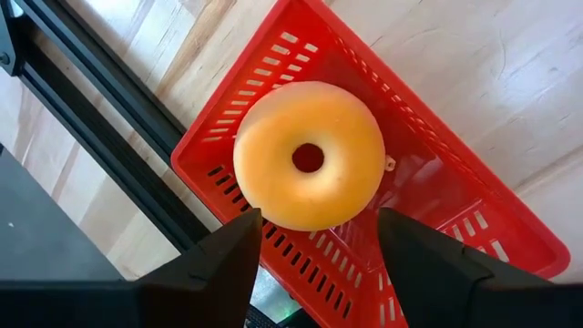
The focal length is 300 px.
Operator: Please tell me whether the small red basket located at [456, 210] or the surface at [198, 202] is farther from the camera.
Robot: The surface at [198, 202] is further away.
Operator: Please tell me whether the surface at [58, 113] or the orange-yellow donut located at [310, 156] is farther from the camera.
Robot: The surface at [58, 113] is further away.
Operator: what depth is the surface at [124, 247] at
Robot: Looks like 29.1 centimeters.
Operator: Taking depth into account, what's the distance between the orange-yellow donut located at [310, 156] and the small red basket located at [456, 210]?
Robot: Straight line: 9.1 centimeters.
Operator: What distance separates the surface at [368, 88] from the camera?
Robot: It's roughly 16.8 centimeters from the lens.
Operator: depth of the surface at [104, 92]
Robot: Around 21.5 centimeters.
